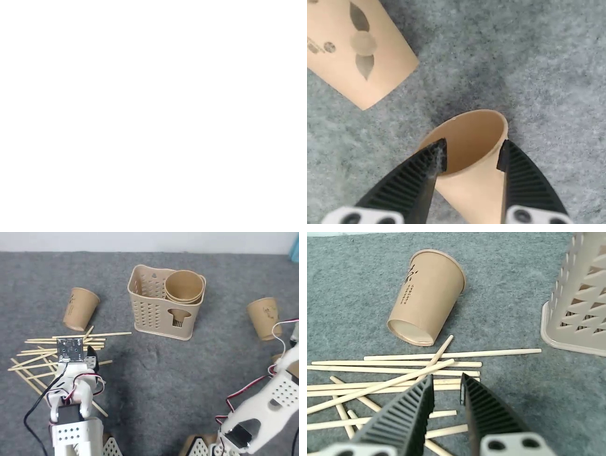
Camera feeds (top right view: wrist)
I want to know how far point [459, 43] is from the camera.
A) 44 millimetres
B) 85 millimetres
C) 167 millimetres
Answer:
C
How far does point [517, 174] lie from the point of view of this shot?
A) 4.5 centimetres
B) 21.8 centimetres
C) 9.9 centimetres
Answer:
C
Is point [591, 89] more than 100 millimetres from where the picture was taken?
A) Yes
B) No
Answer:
A
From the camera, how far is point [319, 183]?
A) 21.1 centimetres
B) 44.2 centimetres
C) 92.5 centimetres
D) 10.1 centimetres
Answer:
A
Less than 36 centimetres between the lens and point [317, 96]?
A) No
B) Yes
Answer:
B
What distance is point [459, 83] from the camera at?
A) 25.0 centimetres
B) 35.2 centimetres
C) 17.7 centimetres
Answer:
C
